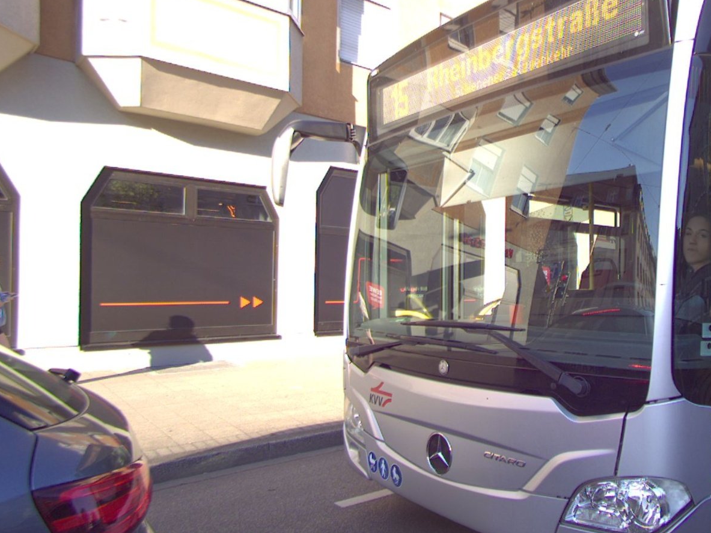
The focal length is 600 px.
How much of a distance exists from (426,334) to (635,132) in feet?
4.64

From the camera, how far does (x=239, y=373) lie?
853 centimetres

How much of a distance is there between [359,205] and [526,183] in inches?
54.9

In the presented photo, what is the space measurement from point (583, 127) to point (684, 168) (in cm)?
69

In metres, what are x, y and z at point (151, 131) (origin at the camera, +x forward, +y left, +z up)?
(9.15, 2.93, 1.87)

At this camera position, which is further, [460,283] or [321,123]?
[460,283]

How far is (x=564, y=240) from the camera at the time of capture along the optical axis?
11.8 feet

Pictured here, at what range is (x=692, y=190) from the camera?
84.2 inches

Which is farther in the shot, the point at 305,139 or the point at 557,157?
the point at 305,139

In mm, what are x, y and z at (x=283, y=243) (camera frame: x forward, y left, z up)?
(9909, 1140, 356)

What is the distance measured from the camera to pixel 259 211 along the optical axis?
10746 mm

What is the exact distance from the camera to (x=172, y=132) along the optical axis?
9.34m

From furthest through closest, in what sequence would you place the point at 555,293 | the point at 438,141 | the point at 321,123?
the point at 321,123 → the point at 438,141 → the point at 555,293

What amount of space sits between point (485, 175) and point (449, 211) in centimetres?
135

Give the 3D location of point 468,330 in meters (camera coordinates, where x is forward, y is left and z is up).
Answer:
(2.92, -0.56, -0.30)

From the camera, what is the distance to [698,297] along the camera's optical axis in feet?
7.31

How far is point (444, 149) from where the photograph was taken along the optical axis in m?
3.57

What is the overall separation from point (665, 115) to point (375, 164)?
7.05 ft

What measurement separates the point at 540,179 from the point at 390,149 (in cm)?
126

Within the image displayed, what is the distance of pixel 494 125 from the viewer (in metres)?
3.14

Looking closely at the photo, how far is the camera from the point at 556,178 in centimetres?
284

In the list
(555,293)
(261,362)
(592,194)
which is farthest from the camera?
(261,362)

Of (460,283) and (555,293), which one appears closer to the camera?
(555,293)
